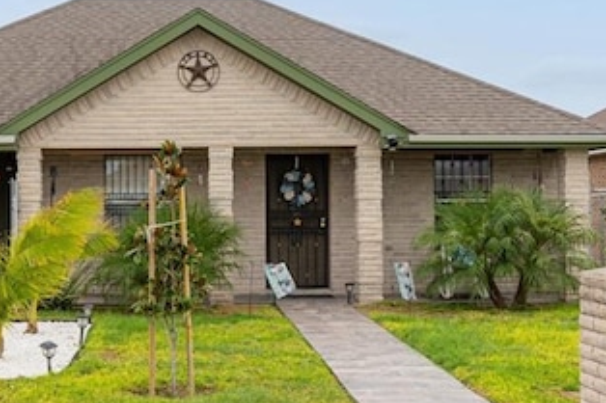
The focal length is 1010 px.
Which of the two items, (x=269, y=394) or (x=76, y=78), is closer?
(x=269, y=394)

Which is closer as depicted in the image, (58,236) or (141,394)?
(141,394)

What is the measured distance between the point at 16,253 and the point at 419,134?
7.62 m

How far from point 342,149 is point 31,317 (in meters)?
6.60

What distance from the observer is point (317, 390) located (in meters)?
9.46

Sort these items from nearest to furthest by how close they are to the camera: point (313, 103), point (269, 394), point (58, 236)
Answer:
point (269, 394), point (58, 236), point (313, 103)

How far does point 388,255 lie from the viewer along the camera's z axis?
18.0 m

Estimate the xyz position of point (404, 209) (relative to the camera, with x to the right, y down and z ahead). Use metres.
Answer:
(1.74, 0.13, 18.00)

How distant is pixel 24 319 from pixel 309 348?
4869 mm

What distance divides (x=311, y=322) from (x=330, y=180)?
159 inches

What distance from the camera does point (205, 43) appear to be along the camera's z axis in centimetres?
1608

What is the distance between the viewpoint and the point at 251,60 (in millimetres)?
16239

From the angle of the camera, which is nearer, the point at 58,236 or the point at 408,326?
the point at 58,236

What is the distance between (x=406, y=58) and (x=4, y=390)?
1321 centimetres

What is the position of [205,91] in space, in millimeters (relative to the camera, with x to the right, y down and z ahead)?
(-1564, -1772, 16195)

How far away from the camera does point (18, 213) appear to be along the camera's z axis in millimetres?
15981

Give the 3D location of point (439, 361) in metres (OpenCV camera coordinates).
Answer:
(1.44, 1.71, 11.18)

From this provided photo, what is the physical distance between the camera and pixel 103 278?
15.0 m

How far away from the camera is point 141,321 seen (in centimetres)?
1429

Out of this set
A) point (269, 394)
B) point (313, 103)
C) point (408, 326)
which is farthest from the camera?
point (313, 103)

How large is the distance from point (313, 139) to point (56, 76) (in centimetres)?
531

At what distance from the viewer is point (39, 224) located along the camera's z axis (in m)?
11.6

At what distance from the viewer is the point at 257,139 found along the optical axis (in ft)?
53.5
